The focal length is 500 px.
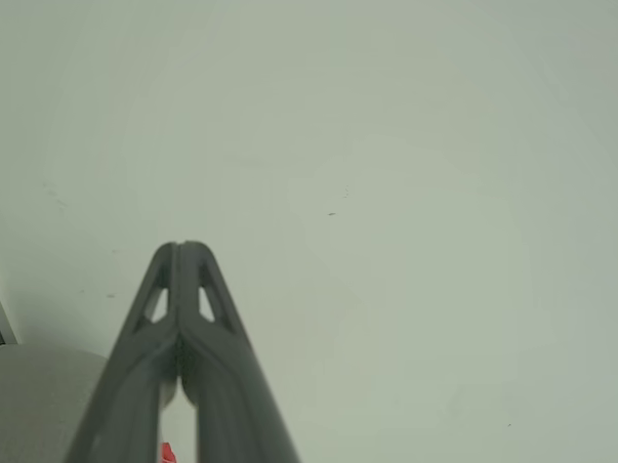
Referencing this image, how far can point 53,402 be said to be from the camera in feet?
2.009

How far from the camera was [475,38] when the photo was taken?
0.530 metres

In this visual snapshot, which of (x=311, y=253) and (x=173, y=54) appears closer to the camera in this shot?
(x=173, y=54)

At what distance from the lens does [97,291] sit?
70.0 centimetres

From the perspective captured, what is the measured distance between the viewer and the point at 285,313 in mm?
734

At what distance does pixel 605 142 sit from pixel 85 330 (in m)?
0.715

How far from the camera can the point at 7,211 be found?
604 millimetres

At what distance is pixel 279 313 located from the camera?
0.736 metres

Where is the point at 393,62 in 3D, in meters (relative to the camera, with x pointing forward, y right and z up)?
(0.545, 0.083, 0.174)

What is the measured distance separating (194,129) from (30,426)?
17.52 inches

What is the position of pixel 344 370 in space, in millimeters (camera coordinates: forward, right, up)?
(778, 53, -210)

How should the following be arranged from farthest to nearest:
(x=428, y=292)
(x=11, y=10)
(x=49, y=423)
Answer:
(x=428, y=292), (x=49, y=423), (x=11, y=10)

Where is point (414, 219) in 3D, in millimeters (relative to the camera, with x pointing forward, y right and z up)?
(647, 123, 14)

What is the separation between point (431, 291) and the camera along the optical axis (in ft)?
2.326

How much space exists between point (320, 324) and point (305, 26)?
40.0 centimetres

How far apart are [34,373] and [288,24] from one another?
1.888 feet

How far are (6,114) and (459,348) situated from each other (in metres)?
0.696

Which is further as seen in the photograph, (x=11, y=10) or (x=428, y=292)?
(x=428, y=292)

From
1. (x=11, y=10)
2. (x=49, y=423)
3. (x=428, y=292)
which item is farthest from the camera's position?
(x=428, y=292)

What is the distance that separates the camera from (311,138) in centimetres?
60.0

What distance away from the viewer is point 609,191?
24.83 inches

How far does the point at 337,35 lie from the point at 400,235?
0.254 metres

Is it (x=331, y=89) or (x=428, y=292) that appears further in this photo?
(x=428, y=292)
